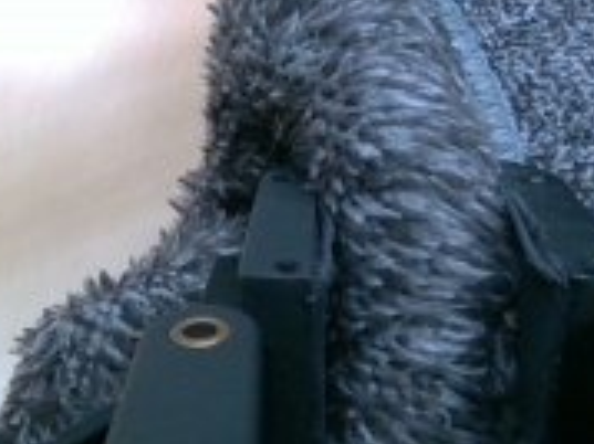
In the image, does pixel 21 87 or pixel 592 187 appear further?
pixel 21 87

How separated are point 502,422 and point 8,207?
120 mm

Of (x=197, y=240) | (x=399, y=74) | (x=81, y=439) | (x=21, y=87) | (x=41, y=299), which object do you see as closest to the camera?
(x=81, y=439)

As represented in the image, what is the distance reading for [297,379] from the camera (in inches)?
3.06

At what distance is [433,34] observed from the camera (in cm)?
9.7

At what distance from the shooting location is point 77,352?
10.1 cm

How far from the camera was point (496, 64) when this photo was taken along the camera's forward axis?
0.107 metres

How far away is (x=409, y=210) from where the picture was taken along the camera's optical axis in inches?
3.40

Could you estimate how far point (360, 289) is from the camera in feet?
0.286

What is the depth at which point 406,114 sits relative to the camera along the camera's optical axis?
0.090m

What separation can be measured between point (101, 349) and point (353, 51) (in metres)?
0.053

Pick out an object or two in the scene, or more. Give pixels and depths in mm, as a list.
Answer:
- cloth (559, 44): 106 mm

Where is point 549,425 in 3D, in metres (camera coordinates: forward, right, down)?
(0.078, 0.028, 0.022)

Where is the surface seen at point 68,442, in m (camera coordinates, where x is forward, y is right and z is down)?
(0.072, -0.022, 0.022)

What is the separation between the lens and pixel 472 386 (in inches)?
3.25

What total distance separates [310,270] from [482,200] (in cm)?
2.5

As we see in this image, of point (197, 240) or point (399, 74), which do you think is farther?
point (197, 240)

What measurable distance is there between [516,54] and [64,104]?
4.52 inches
